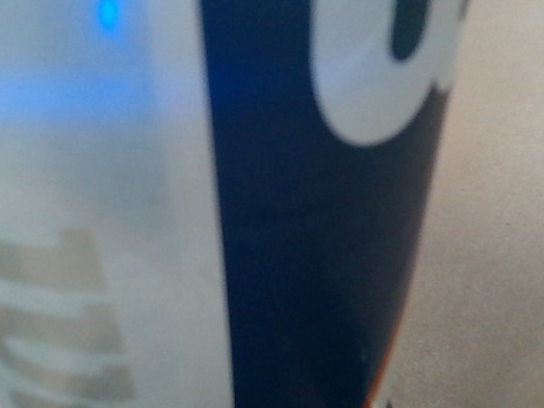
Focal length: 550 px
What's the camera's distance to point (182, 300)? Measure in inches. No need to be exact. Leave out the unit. 3
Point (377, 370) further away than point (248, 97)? yes
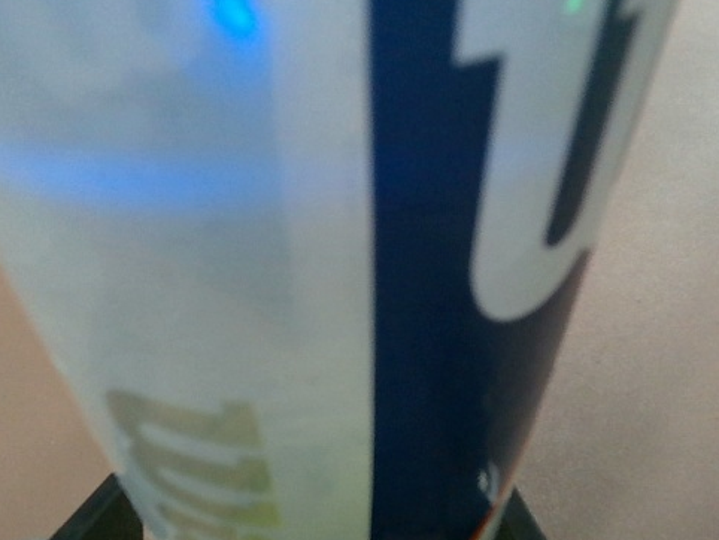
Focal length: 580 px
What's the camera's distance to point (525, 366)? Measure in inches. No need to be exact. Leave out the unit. 3
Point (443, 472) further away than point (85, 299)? yes
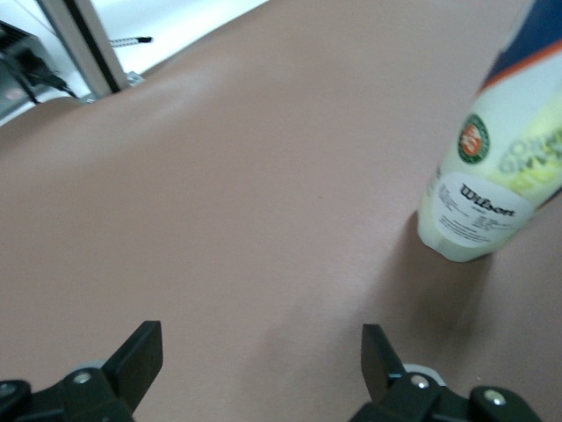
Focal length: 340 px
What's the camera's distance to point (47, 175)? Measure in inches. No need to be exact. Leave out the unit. 14
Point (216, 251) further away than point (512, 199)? yes
